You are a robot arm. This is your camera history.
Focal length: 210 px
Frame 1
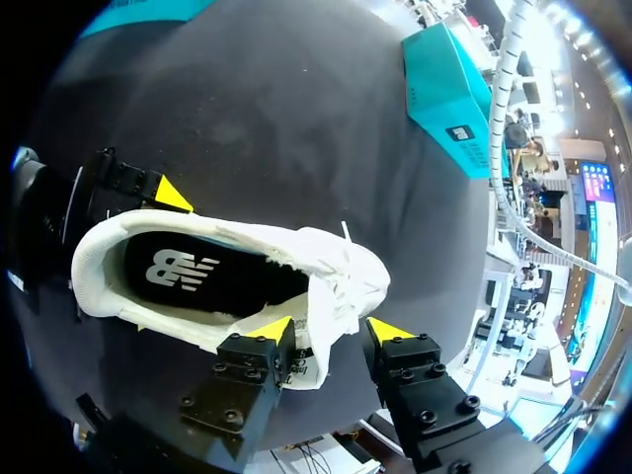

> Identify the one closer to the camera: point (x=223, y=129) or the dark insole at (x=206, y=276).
The dark insole at (x=206, y=276).
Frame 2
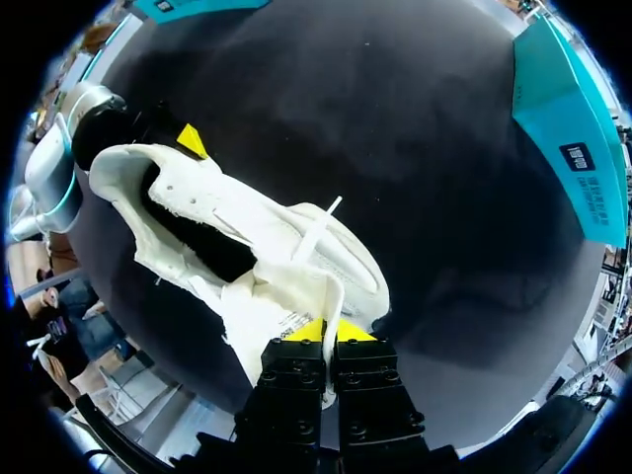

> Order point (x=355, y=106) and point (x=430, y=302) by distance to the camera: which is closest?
Point (x=355, y=106).
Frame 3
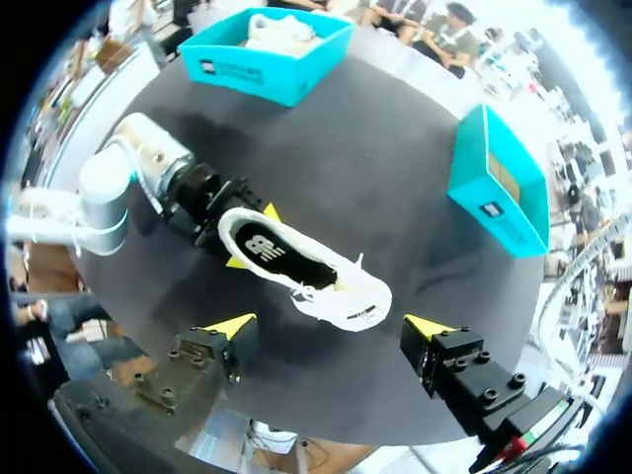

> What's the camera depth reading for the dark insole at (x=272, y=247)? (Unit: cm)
Approximately 31.5 centimeters.
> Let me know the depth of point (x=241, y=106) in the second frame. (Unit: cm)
Approximately 17.8 centimeters.
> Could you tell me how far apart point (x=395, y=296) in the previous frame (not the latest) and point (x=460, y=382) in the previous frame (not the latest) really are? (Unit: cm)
Approximately 21.7 centimeters.
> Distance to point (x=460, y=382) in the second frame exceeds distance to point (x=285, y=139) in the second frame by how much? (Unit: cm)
Approximately 4.1 centimeters.
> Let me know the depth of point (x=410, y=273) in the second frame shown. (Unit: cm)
Approximately 20.0 centimeters.
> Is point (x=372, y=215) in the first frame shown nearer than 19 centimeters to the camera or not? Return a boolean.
False
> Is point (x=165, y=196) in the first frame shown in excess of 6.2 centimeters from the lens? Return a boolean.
True
